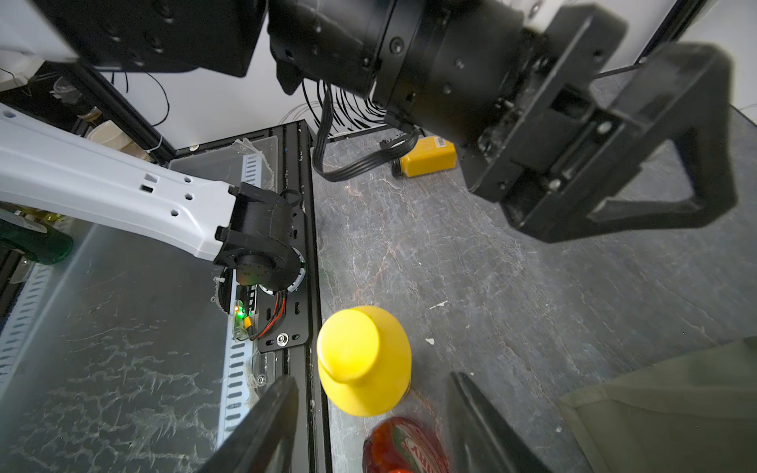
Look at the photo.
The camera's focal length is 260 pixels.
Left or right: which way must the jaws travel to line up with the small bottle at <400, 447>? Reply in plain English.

With respect to the fingers, the small bottle at <400, 447> is located on the right.

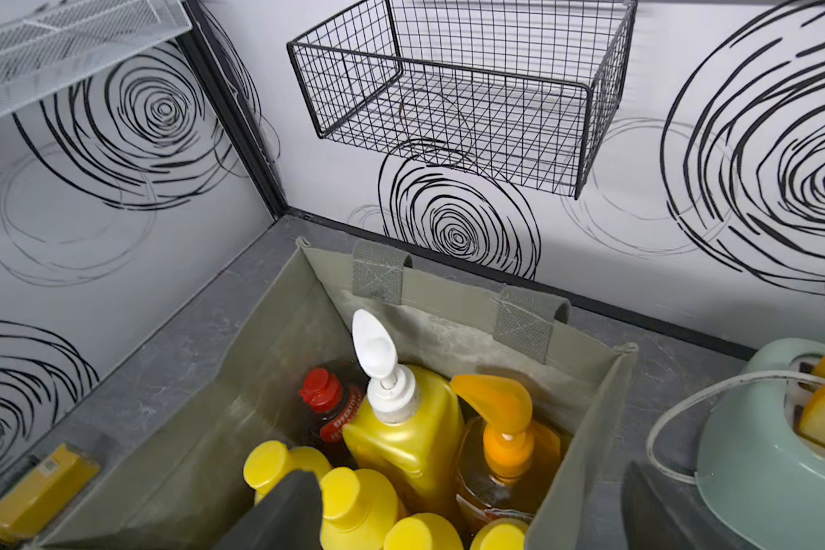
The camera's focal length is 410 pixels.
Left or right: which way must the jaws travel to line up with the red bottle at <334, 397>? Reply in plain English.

With respect to the fingers, the red bottle at <334, 397> is located on the left.

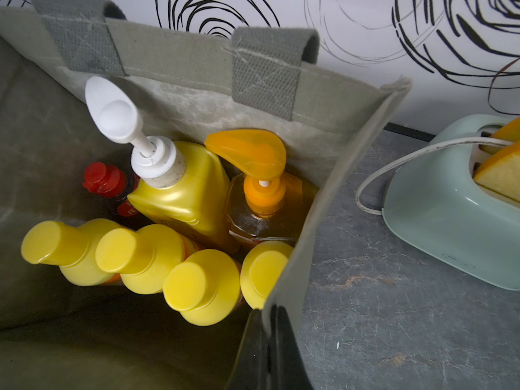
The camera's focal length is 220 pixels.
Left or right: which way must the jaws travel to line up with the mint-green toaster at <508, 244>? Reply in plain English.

With respect to the fingers, the mint-green toaster at <508, 244> is located on the right.

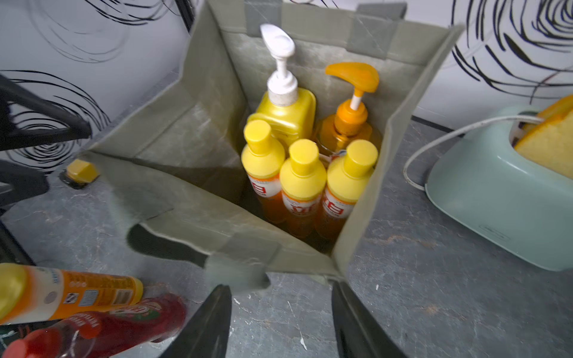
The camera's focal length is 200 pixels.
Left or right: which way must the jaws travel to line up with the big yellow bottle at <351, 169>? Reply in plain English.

With respect to the fingers, the big yellow bottle at <351, 169> is located on the right.

